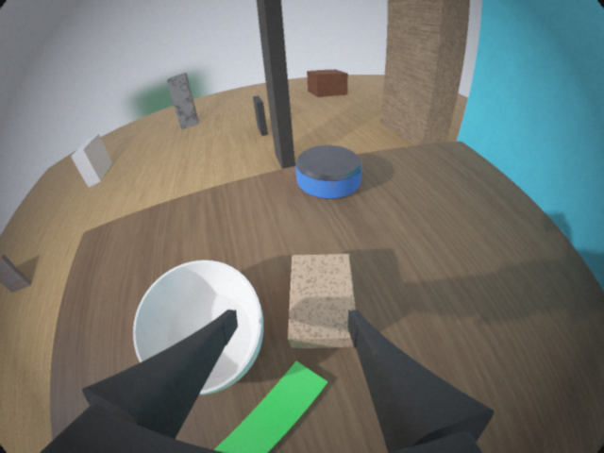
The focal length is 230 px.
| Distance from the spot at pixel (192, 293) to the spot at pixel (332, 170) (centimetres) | 20.0 |
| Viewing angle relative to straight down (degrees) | 43 |
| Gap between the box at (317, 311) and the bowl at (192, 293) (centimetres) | 1.8 |
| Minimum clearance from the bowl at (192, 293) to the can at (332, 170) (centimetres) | 14.0 |
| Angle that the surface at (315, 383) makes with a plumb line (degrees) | 90 |
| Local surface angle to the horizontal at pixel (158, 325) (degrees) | 57 |
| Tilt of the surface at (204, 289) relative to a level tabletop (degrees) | 47 |
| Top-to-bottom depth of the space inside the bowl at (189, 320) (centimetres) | 3.2 |
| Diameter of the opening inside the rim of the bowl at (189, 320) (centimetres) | 10.3 |
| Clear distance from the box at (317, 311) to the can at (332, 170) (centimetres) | 10.0 |
